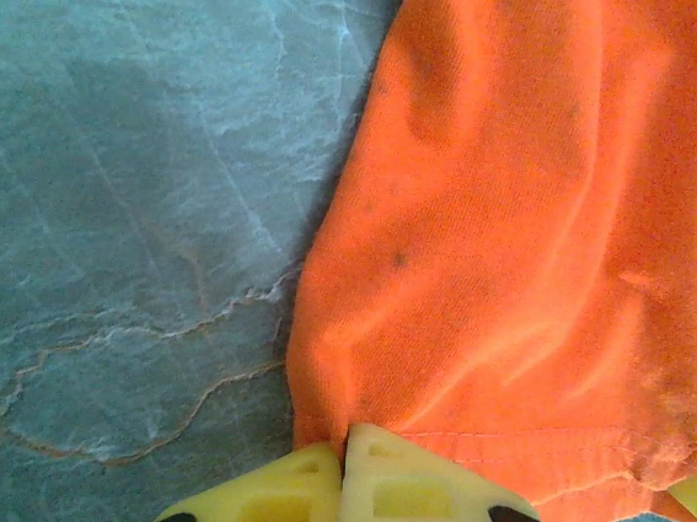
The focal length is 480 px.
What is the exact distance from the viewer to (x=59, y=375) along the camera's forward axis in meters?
0.075

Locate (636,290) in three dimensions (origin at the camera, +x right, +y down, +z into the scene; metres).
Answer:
(0.079, 0.008, 0.134)

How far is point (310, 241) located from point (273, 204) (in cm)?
1.0

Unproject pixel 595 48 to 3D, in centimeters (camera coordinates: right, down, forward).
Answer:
(4.8, -4.1, 9.5)

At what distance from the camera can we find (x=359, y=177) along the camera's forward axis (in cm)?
8.9

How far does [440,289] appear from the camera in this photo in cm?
9.6

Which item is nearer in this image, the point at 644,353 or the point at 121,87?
the point at 121,87

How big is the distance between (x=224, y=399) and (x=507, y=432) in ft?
0.245

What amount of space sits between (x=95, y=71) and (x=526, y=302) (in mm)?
92

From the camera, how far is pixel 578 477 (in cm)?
13.9

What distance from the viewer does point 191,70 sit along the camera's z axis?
7.4 centimetres

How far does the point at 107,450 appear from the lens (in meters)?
0.081

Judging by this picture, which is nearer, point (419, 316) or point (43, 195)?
point (43, 195)

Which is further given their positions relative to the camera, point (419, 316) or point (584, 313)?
point (584, 313)

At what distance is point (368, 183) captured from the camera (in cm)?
9.0

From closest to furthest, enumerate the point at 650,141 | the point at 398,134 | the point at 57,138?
1. the point at 57,138
2. the point at 398,134
3. the point at 650,141

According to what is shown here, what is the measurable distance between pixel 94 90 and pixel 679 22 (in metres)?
0.123

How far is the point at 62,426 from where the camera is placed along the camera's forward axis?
0.251ft

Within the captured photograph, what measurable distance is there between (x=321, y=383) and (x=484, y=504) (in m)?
0.035

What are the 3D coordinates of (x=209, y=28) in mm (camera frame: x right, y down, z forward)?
(-21, -35, 74)

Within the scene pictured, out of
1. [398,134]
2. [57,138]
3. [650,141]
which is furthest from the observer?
[650,141]

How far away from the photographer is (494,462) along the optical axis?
0.401ft

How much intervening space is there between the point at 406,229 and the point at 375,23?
0.121 ft
